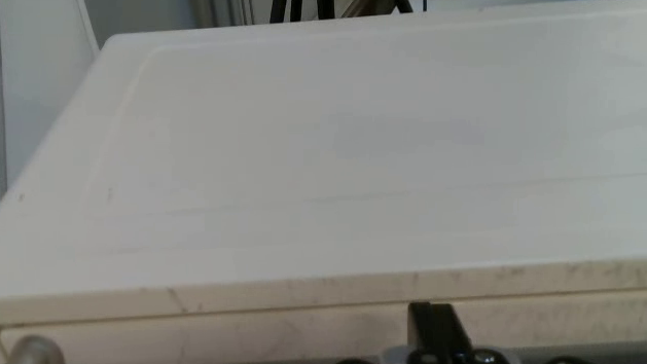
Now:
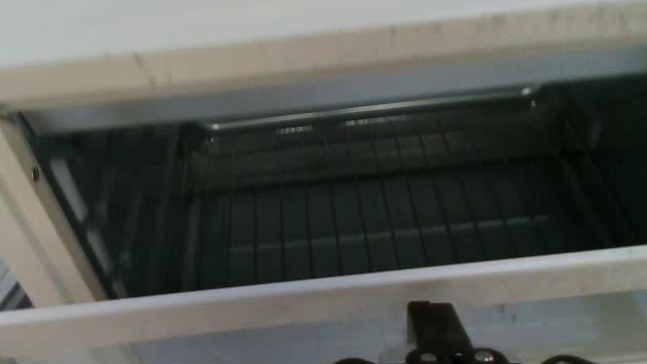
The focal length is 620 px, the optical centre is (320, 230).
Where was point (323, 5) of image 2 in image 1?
[350, 241]
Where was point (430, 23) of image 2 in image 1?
[452, 271]
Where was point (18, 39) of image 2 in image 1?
[59, 261]
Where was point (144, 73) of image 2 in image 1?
[177, 303]
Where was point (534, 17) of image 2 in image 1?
[552, 271]
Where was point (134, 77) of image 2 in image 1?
[166, 306]
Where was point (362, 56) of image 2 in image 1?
[386, 295]
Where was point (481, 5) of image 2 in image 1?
[501, 255]
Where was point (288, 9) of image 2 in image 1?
[316, 243]
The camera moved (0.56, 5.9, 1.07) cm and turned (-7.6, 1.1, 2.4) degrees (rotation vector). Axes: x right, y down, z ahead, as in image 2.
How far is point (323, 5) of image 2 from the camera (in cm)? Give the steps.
In image 1: (350, 241)
Lens distortion: small
Without the rotation = (350, 241) rotated by (7.6, -1.1, -2.4) degrees = (337, 157)
Shift in y = 157 - 5 = 152 px
Pixels from centre = 157 - 230 = -73 px
Depth = (focal length * move down - pixels from centre * move ahead) / shift = (620 * 5.9 - (-73) * 1.07) / 152 = (3658 - (-78.11)) / 152 = 3736.11 / 152 = 24.6 cm
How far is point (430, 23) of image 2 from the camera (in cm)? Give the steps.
In image 1: (452, 271)
Lens distortion: small
Without the rotation = (452, 271) rotated by (7.6, -1.1, -2.4) degrees = (440, 183)
Shift in y = 183 - 23 = 160 px
Pixels from centre = 183 - 230 = -47 px
Depth = (focal length * move down - pixels from centre * move ahead) / shift = (620 * 5.9 - (-47) * 1.07) / 160 = (3658 - (-50.29)) / 160 = 3708.29 / 160 = 23.2 cm
